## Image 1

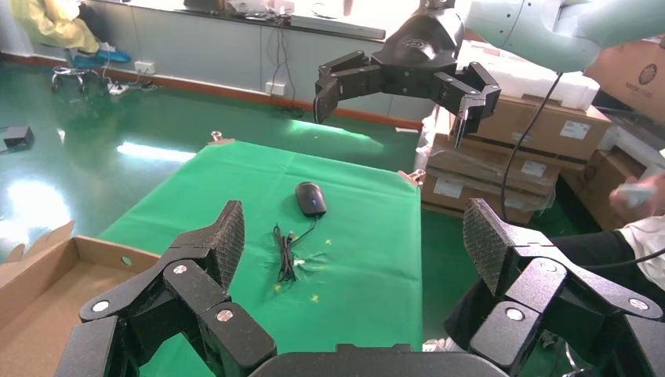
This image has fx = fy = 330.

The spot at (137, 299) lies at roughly 9.5 cm from the camera.
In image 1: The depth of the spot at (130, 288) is 9.7 cm.
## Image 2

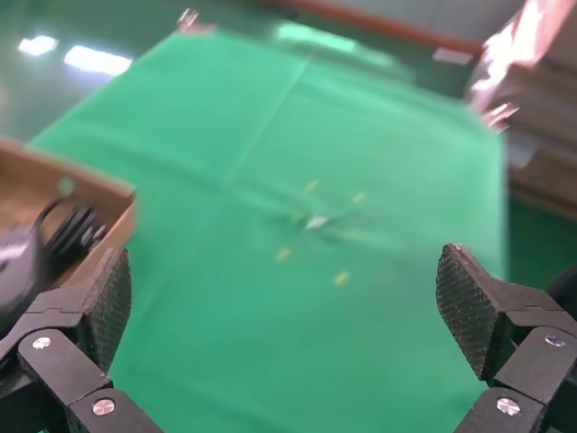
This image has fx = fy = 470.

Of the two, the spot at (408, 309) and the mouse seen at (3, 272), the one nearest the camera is the mouse seen at (3, 272).
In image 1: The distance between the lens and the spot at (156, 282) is 10.2 cm.
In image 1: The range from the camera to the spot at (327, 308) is 52.8 cm.
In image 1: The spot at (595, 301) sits 9.5 cm from the camera.
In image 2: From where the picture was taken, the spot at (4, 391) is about 9.1 cm away.
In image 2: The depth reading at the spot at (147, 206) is 48.4 cm.
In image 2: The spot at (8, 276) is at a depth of 35.2 cm.
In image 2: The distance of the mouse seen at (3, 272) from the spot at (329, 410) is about 28.2 cm.
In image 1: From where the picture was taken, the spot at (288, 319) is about 51.1 cm away.
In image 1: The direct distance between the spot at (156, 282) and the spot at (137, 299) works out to 0.8 cm.
